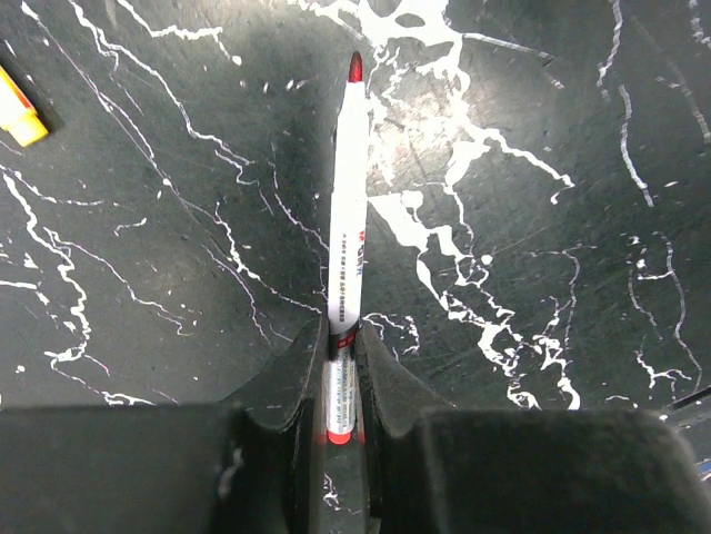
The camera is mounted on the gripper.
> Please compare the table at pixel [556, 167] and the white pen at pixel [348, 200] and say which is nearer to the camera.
white pen
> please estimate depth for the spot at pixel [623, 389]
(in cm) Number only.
22.8
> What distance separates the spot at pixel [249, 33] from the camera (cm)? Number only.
13.3
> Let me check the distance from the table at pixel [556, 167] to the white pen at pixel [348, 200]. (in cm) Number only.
9.4
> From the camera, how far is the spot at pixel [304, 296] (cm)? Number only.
17.9
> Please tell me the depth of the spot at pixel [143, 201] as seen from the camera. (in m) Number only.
0.153
